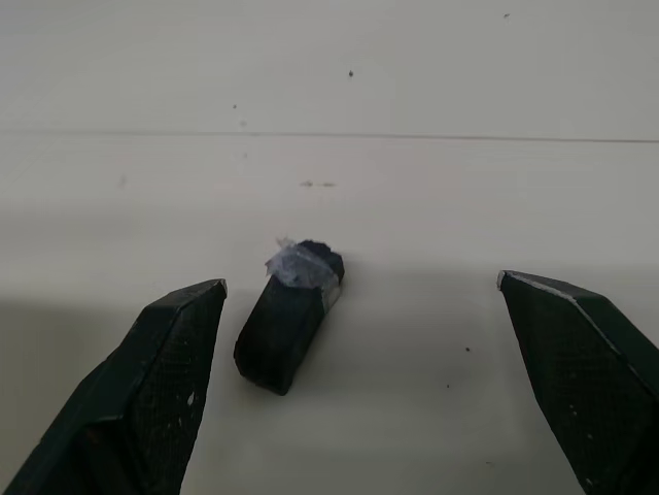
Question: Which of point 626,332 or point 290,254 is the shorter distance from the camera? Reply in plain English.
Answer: I'd say point 626,332.

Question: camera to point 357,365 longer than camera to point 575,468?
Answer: Yes.

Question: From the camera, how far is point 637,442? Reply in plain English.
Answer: Estimated at 0.060 metres.

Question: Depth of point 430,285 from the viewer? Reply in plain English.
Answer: I'd say 0.120 metres.

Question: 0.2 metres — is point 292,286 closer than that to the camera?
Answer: Yes.

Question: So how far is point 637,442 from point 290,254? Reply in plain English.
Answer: They're about 0.082 metres apart.

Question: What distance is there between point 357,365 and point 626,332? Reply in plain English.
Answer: Estimated: 0.064 metres.

